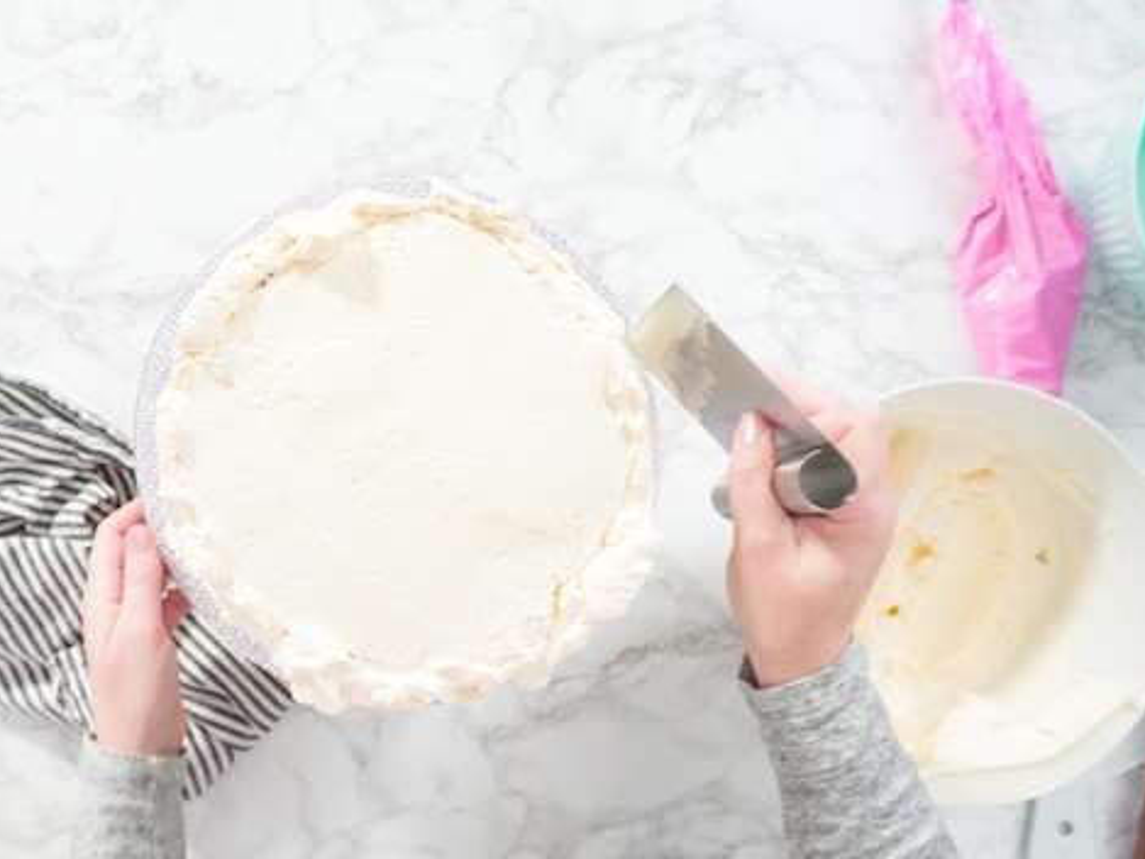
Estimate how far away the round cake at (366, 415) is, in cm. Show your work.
Edges: (399, 188), (399, 708)
Physical size ≈ 29.2 cm
Size in pixels = 708 - 188 = 520 px
Focal length ≈ 1230 px
Depth = focal length * physical size / size in pixels = 1230 * 29.2 / 520 = 69.1 cm
